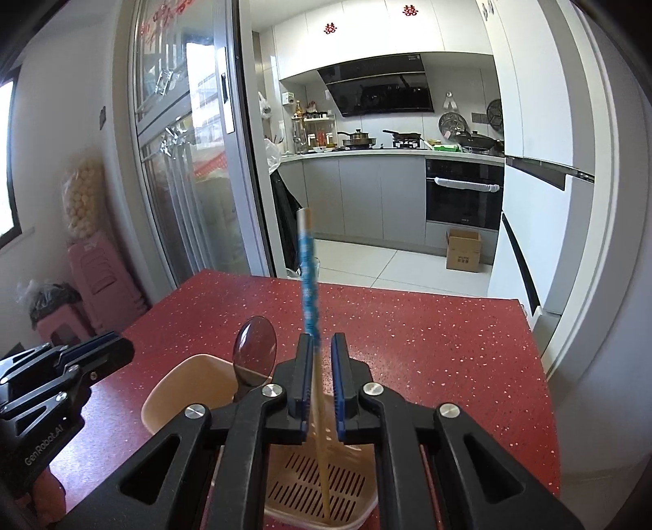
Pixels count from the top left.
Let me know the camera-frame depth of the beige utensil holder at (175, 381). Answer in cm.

14.9

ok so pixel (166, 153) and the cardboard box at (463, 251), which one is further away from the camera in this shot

cardboard box at (463, 251)

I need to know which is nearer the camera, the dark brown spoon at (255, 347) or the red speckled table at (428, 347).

dark brown spoon

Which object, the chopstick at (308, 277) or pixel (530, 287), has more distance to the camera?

pixel (530, 287)

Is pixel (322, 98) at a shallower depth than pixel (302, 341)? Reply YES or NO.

NO

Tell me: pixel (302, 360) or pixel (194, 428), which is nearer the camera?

pixel (194, 428)

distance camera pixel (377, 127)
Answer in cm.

191.3

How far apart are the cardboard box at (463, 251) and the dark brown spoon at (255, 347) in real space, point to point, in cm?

163.4

